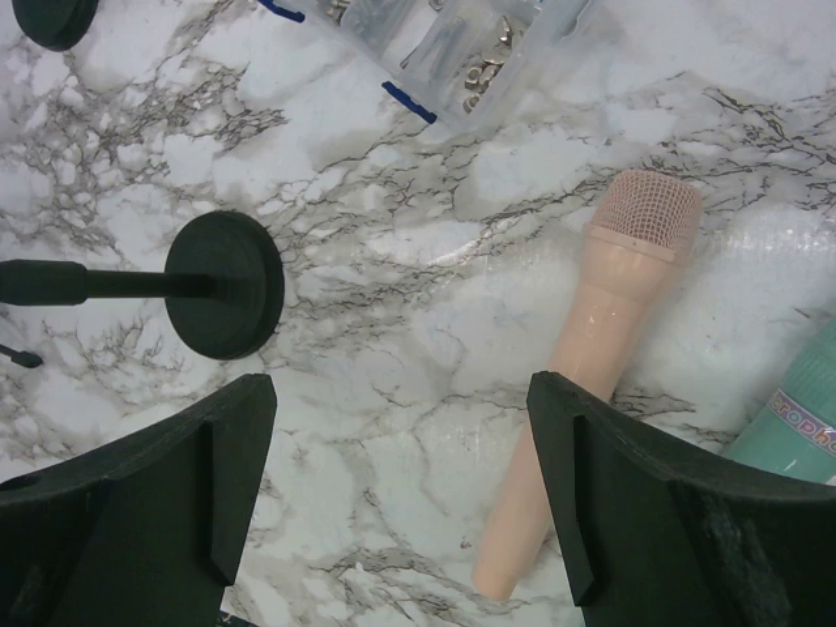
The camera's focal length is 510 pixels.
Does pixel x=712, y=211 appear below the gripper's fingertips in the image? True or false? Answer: False.
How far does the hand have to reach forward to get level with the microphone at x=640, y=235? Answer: Looks like 8.4 centimetres.
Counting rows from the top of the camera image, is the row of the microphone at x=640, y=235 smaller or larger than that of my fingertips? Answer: The row number is smaller for the microphone at x=640, y=235.
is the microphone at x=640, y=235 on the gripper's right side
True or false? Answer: true
